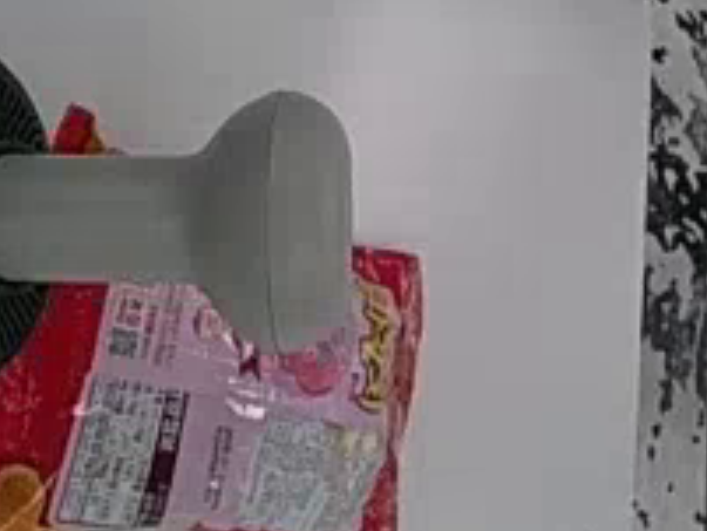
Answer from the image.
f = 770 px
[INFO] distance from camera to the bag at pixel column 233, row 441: 31.8 cm
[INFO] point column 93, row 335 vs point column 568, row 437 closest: point column 93, row 335
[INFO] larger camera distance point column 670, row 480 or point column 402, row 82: point column 670, row 480
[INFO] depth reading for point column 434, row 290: 48.5 cm
